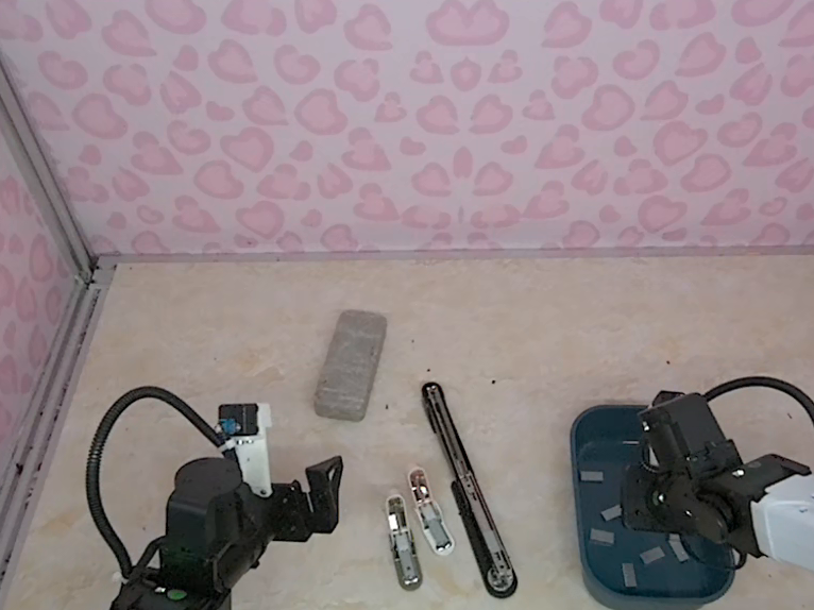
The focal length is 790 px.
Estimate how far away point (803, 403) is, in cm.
73.2
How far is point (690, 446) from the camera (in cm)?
71.5
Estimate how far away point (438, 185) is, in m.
1.171
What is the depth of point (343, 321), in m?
1.124
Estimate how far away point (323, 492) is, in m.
0.778
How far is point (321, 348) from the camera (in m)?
1.123
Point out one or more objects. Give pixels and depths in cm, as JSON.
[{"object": "grey stone block", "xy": [345, 380], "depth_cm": 105.0}]
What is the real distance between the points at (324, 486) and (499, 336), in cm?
43.4
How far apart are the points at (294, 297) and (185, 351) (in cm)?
17.7
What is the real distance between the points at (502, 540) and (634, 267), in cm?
51.3
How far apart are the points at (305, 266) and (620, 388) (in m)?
0.507
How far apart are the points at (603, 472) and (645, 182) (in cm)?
45.0
